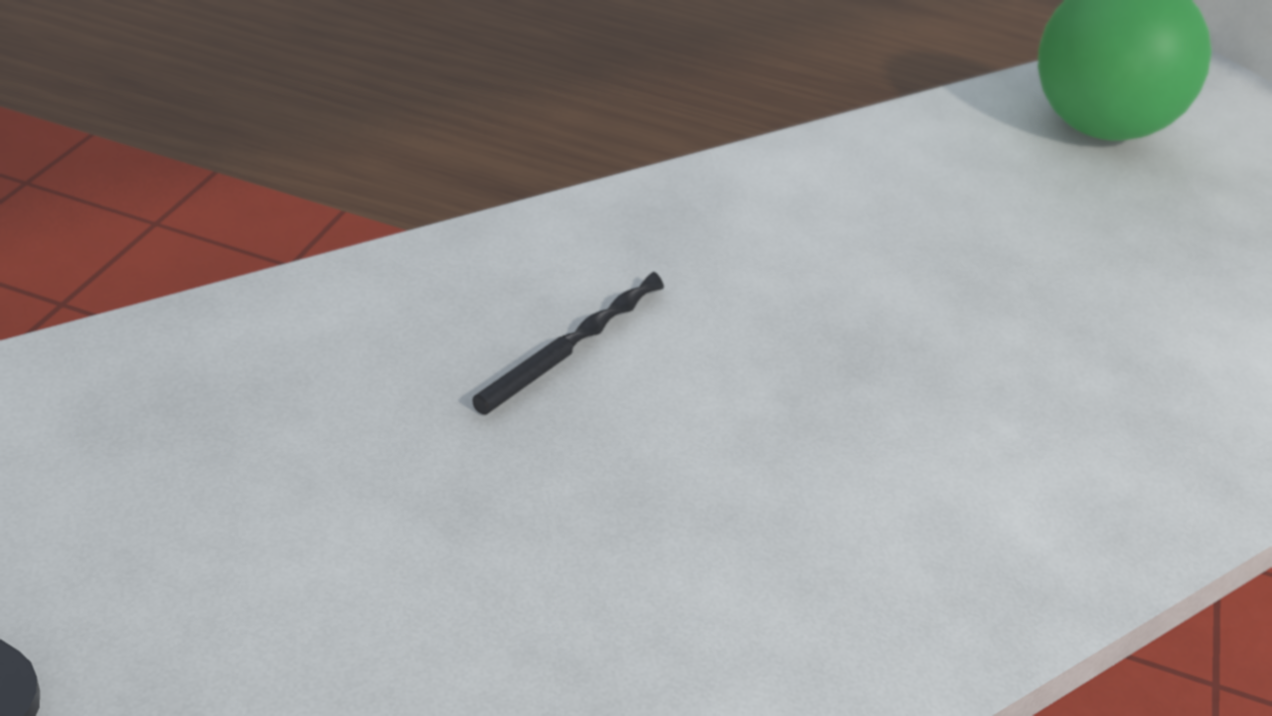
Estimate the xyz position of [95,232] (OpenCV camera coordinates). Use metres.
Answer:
(-0.117, -0.027, 0.310)

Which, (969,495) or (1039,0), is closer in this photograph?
(969,495)

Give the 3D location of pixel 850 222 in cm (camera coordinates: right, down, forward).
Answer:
(5.0, -3.2, 33.4)

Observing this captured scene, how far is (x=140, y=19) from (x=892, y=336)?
0.737ft

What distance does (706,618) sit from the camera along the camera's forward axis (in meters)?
0.235

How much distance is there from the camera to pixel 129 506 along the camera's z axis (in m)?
0.238

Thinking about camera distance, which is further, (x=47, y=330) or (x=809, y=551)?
(x=47, y=330)

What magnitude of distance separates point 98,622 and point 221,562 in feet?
0.068

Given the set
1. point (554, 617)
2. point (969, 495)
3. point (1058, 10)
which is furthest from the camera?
point (1058, 10)

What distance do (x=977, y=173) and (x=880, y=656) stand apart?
0.541ft

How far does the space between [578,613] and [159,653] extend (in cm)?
6.5

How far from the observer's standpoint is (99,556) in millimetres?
229

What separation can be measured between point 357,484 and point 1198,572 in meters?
0.151

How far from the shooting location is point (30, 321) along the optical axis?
285 mm

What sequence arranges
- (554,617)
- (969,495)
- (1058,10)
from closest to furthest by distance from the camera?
(554,617), (969,495), (1058,10)

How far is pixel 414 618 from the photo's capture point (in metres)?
0.227

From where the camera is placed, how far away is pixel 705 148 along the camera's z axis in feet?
1.216

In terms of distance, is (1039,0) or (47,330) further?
(1039,0)

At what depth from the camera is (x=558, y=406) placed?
0.271 metres

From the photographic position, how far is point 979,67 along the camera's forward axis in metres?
0.428

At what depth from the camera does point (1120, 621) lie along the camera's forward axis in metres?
0.246

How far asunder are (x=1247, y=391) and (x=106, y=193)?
0.832 feet

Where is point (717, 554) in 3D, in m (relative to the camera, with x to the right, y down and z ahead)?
(0.014, 0.034, 0.246)
